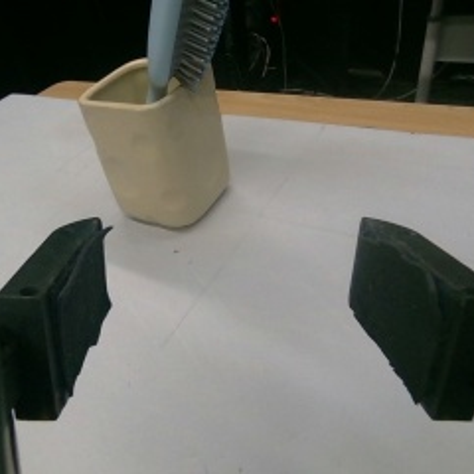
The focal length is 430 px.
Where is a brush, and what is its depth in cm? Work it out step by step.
Pixel: (168, 50)
Edge pixels: (148, 50), (211, 52)
Size in the image = √((211 − 148)² + (52 − 50)²) = 63 px
Actual size ≈ 3.9 cm
Depth = focal length × actual size ÷ size in the image = 430 × 3.9 ÷ 63 = 26.6 cm
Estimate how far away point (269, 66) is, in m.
1.981
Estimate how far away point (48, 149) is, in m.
0.505
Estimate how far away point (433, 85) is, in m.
1.823
